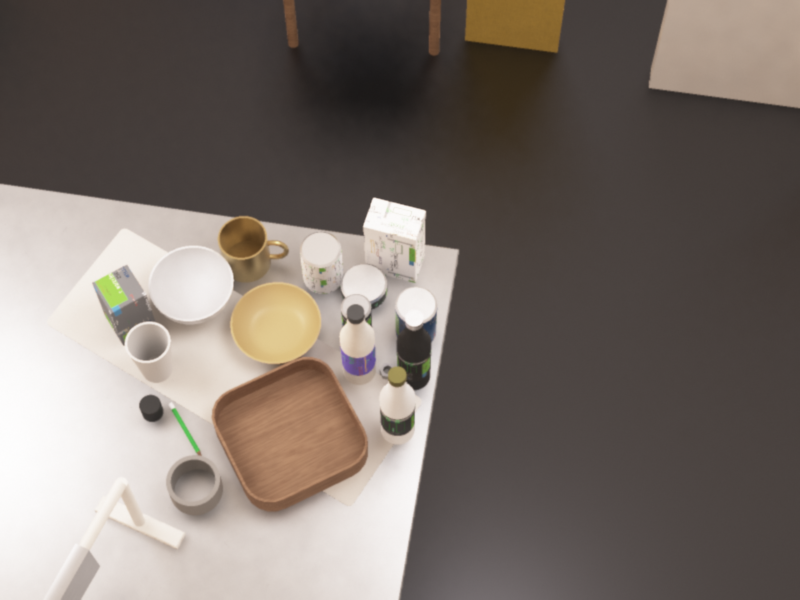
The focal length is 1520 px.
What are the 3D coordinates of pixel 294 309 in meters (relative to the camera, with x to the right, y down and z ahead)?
(-0.193, 0.017, 2.779)

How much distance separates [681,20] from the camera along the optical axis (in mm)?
3764

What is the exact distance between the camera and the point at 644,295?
12.317 feet

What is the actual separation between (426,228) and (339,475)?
1340 mm

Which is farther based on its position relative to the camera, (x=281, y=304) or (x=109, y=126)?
(x=109, y=126)

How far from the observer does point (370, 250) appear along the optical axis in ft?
9.03

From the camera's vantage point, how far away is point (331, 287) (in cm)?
278.4

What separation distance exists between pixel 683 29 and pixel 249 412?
5.607 ft

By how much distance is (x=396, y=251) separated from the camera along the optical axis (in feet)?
8.94

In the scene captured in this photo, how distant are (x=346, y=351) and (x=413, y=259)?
0.23m

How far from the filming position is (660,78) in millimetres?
3987

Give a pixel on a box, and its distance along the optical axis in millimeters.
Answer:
[123, 301], 2647 millimeters

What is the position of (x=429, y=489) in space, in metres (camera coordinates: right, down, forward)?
(0.068, 0.439, 3.527)

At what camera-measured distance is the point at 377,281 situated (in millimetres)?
2775

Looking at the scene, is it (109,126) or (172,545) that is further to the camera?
(109,126)

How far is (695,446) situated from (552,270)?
565 millimetres

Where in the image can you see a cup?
(150,351)

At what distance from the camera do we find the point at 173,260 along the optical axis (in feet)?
9.14

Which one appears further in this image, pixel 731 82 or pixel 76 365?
pixel 731 82
